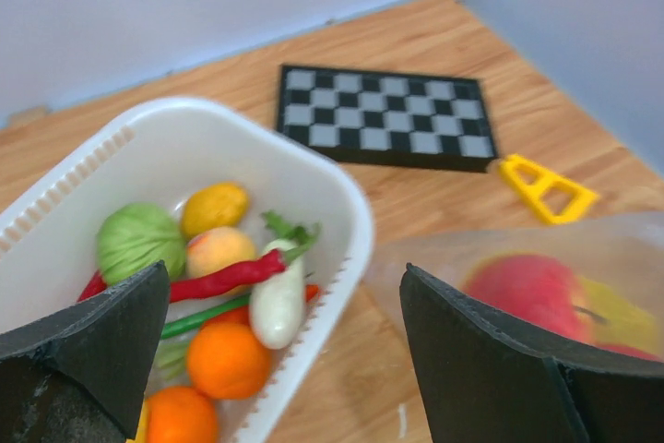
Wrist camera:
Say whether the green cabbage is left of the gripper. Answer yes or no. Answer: Yes.
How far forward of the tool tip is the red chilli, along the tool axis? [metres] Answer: About 0.128m.
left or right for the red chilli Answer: Left.
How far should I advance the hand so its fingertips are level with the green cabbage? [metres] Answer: About 0.158m.
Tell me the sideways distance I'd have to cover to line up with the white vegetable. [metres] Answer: Left by 0.009m.
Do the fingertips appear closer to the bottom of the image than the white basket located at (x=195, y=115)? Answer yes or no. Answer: Yes.
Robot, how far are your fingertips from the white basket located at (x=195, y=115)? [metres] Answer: About 0.324m.
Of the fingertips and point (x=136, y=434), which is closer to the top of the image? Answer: The fingertips.
